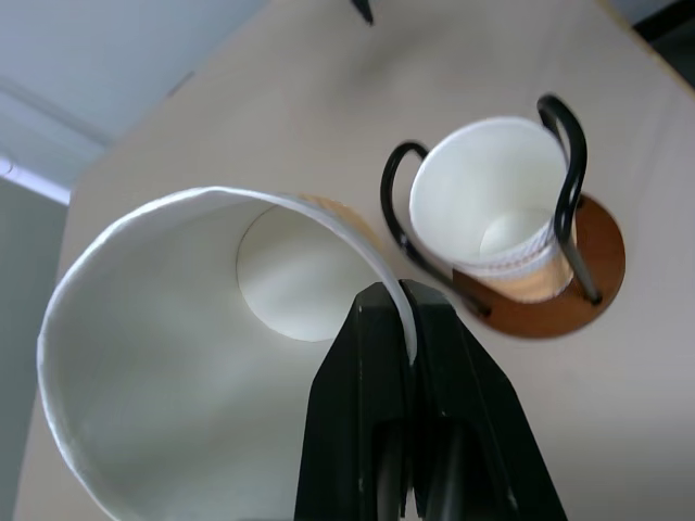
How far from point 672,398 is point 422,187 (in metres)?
0.173

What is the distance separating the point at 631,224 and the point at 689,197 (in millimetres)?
32

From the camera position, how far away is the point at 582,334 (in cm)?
25.4

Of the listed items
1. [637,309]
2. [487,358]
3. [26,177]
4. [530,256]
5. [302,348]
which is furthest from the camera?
[26,177]

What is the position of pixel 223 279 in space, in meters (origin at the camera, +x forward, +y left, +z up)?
(0.144, 0.042, -0.006)

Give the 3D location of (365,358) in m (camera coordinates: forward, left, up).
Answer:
(0.066, -0.003, -0.015)

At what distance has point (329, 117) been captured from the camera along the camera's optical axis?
43.8 cm

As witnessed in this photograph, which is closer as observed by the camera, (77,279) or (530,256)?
(77,279)

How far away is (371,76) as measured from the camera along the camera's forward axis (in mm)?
423

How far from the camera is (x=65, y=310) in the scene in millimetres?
71

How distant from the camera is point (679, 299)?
0.234 meters

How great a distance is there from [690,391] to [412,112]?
28.5 centimetres

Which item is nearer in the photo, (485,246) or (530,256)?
(530,256)

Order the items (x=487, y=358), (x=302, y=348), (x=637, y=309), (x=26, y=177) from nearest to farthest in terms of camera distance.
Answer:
(x=487, y=358), (x=302, y=348), (x=637, y=309), (x=26, y=177)

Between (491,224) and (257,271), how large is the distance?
0.583 ft

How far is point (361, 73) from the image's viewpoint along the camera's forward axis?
0.433 metres

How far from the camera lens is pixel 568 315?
10.03 inches

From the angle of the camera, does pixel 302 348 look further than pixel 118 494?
Yes

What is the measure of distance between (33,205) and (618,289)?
1020mm

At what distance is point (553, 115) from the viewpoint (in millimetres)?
174

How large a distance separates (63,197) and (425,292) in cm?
105.9

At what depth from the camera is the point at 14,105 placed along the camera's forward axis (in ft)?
2.601

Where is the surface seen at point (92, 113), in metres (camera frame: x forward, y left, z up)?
(0.838, 0.505, 0.298)
